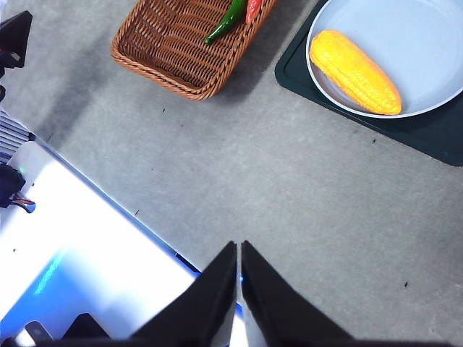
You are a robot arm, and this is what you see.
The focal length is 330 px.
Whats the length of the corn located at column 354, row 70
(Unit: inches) about 5.3 inches
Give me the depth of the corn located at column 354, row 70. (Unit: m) about 0.372 meters
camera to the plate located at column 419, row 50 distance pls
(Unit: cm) about 39.8 centimeters
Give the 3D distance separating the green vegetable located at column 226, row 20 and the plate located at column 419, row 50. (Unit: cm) about 25.6 centimeters
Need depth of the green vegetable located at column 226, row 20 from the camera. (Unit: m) about 0.463 meters
